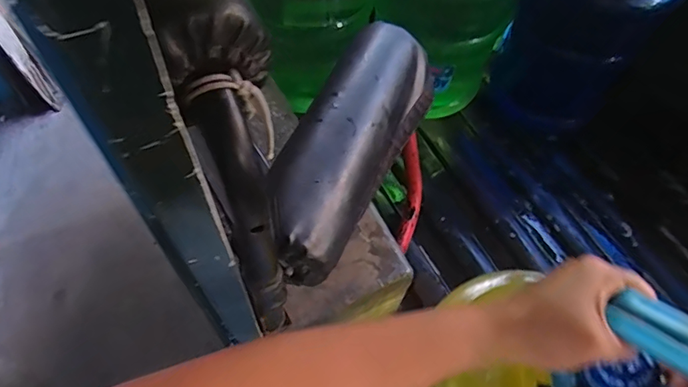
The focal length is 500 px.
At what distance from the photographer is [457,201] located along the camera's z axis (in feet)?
3.700

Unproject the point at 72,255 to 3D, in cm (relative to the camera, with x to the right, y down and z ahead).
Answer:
(-82.4, 18.7, 151.9)

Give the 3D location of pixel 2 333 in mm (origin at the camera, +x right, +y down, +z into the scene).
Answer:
(-992, 408, 1457)

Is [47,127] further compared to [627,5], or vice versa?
[47,127]

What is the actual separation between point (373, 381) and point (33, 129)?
6.288 feet

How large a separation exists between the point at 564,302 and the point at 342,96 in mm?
377

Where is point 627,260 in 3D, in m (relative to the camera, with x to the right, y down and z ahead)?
(0.552, 0.130, 0.977)

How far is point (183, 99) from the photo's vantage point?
30.9 cm

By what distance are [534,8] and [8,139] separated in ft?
5.779

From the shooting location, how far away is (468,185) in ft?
3.673

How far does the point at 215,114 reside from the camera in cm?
31.8

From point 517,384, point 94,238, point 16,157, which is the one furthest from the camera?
point 16,157

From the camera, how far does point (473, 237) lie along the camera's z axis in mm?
1001

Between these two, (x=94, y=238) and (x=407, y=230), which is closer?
(x=407, y=230)

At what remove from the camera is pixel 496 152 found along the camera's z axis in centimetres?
109.5

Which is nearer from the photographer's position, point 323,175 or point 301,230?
point 301,230

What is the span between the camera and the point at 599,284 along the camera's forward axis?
0.320 metres

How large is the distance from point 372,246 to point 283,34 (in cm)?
55.2

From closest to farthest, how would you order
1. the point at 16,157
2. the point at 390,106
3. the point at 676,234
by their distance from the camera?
the point at 390,106
the point at 676,234
the point at 16,157

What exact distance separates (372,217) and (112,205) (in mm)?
1138

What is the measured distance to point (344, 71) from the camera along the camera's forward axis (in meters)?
0.628

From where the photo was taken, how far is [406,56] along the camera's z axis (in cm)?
67.1

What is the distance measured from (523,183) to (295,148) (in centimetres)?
65.8
